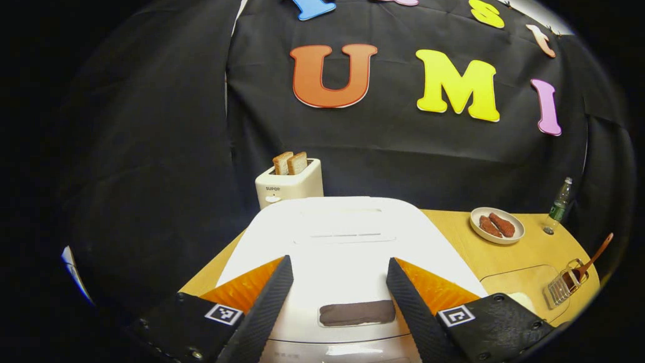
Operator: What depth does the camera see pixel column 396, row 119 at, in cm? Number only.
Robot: 58.4
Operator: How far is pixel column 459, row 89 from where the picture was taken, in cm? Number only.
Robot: 49.6
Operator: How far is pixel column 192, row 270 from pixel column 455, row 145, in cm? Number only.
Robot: 116.4
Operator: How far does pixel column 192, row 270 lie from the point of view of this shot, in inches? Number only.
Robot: 24.6
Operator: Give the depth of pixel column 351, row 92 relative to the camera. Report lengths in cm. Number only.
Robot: 58.6
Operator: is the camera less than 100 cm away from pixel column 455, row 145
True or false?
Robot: true
